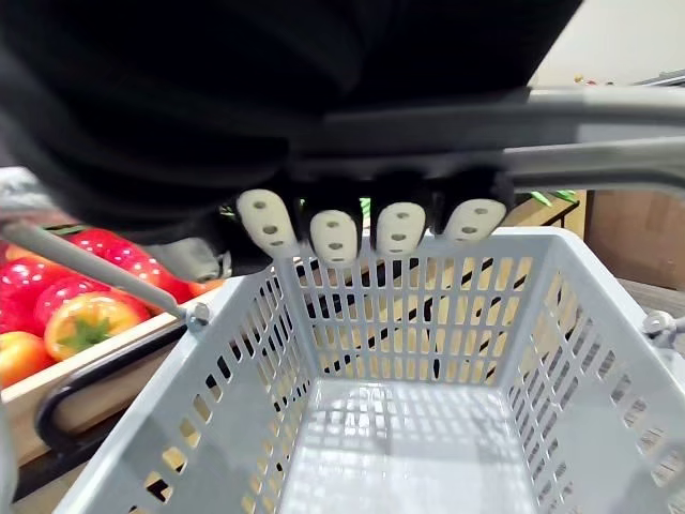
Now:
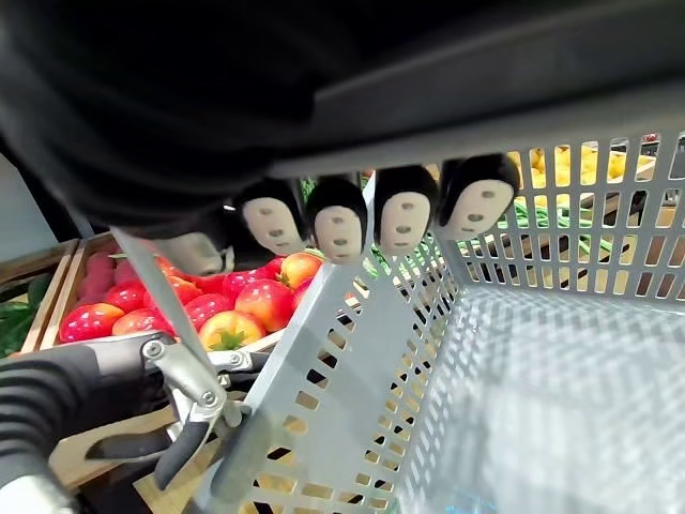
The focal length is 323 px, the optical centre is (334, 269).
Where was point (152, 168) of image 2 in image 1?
on the gripper
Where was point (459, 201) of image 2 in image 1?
on the gripper
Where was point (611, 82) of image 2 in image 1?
on the gripper
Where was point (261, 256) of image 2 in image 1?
on the gripper
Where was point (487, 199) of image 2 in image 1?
on the gripper
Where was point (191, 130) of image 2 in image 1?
on the gripper
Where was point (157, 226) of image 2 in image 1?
on the gripper
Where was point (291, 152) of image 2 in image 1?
on the gripper
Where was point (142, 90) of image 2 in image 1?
on the gripper
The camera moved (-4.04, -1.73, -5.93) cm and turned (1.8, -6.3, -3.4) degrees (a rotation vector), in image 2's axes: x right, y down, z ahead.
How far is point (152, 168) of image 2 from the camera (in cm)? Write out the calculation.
In image 1: it moves with the camera, so can't triangulate
Estimated depth ~ 5.5 cm
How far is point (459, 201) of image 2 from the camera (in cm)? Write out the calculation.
In image 1: it moves with the camera, so can't triangulate
Estimated depth ~ 7.9 cm
